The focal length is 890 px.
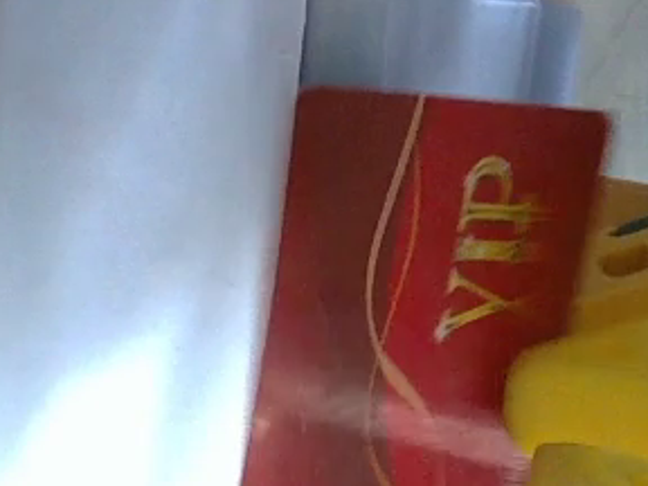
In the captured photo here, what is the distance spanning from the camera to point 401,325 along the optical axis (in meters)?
0.139

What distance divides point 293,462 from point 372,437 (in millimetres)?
14

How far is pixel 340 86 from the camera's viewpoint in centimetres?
12.3

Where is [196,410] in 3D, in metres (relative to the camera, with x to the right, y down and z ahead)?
(-0.017, 0.022, 0.120)

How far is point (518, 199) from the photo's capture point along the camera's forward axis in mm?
138

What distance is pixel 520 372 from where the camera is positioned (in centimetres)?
14.5

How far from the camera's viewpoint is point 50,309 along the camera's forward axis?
92 millimetres

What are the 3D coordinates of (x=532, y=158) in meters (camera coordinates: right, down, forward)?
(0.030, -0.013, 0.136)

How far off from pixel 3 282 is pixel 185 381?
3.6 centimetres

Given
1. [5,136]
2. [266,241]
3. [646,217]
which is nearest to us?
[5,136]

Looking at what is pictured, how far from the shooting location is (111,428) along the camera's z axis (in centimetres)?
10.5

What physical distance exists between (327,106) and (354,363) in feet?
0.131

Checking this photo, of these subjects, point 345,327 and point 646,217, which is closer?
point 345,327

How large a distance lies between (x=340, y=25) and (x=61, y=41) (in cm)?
5.3

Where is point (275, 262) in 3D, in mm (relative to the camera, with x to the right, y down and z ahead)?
(-7, 3, 127)

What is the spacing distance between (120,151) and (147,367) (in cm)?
2.9

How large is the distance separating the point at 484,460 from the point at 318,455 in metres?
0.030

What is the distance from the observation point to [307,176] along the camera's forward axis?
12.6cm

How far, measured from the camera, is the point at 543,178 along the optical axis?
0.453ft

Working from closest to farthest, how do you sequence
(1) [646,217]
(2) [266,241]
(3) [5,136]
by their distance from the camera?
(3) [5,136] < (2) [266,241] < (1) [646,217]

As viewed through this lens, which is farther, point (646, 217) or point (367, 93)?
point (646, 217)

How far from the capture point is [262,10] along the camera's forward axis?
0.109m

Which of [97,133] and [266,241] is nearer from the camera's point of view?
[97,133]
